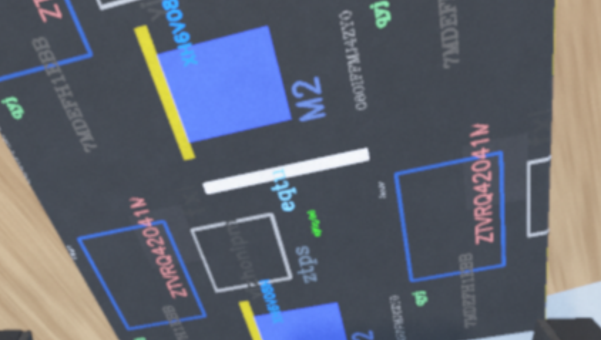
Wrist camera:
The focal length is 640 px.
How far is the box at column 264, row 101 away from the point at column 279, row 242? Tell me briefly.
About 37 millimeters apart.

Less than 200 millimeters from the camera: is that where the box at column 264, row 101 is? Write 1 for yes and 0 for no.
1

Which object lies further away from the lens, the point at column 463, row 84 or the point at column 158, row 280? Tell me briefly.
The point at column 158, row 280 is further.

